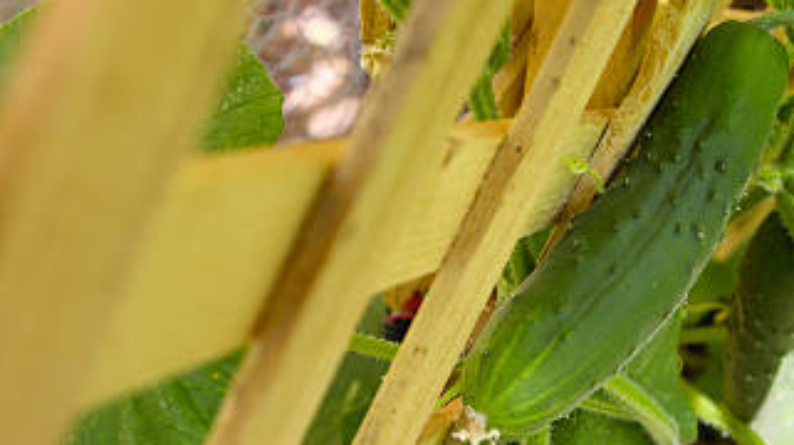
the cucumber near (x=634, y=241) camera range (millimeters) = 490
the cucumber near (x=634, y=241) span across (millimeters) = 42
